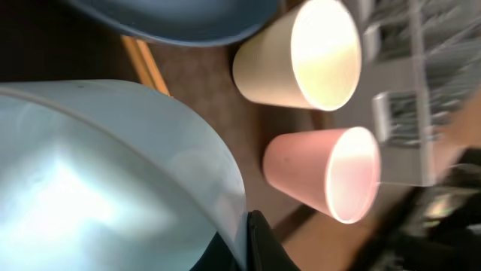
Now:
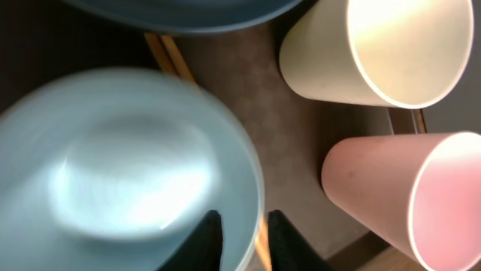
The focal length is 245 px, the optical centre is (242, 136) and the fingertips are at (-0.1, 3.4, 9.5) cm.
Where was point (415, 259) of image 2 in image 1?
[331, 214]
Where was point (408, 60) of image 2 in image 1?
[324, 77]
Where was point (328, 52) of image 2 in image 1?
[276, 63]
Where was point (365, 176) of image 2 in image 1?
[296, 160]
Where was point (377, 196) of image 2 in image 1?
[306, 173]
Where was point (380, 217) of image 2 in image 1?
[308, 188]
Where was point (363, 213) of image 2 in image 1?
[297, 188]
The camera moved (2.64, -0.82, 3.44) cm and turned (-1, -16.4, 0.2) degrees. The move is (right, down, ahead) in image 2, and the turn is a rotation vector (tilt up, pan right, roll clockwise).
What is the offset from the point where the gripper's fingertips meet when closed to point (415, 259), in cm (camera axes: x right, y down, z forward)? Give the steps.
In image 1: (331, 214)
Lens distortion: small
Corrected for the turn = (331, 214) rotated by (1, 16.4, -0.2) degrees = (422, 221)
Disparity in y = 221 - 259 = -38 px
Pixels from centre = 221 - 136 = 85 px
Depth = (focal length · move down - pixels from centre · move ahead) / disparity = (245 · (-0.82) - 85 · 3.44) / (-38) = (-200.9 - 292.4) / (-38) = -493.3 / (-38) = 13.0 cm
Right of the camera ≈ 9.4 cm
Down from the camera ≈ 6.6 cm
Offset = (right, down, depth) - fingertips = (9.4, 6.6, 13.0) - (-0.1, 3.4, 9.5) = (9.5, 3.2, 3.5) cm
If I closed now, would that point be between the fingertips? no
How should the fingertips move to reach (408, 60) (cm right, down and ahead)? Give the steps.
In image 1: (324, 77)
Lens distortion: small
Corrected for the turn = (324, 77) rotated by (1, 16.4, -0.2) degrees = (413, 62)
Disparity in x = 413 - 408 = 5 px, too small to triangulate
Depth ≈ 13.4 cm
Right of the camera = (x - centre x) · depth / focal length = (408 - 242) · 13.4 / 245 = 9.1 cm
Down from the camera = (y - centre y) · depth / focal length = (60 - 136) · 13.4 / 245 = -4.2 cm
Offset = (right, down, depth) - fingertips = (9.1, -4.2, 13.4) - (-0.1, 3.4, 9.5) = (9.2, -7.6, 3.9) cm
If I closed now, would that point be between the fingertips? no
